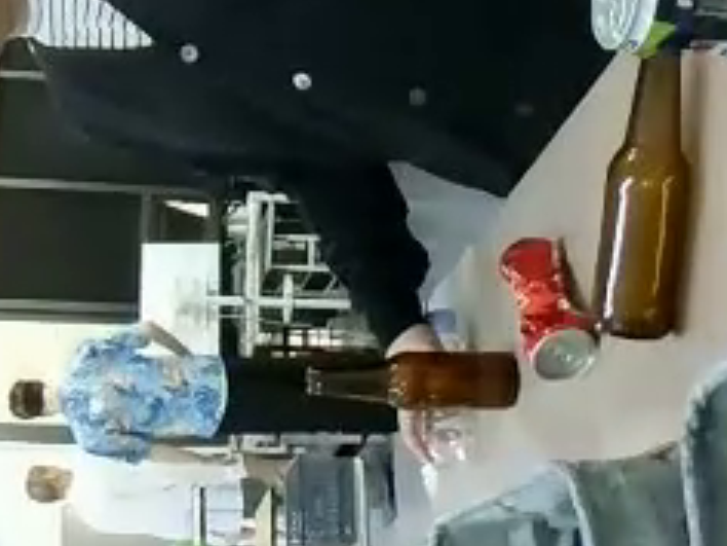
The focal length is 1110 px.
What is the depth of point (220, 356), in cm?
519.8
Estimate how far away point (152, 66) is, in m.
0.96
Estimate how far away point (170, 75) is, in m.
0.97
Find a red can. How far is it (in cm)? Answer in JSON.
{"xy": [559, 337], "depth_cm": 83.1}
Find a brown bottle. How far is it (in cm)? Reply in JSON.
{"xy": [648, 183], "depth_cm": 68.7}
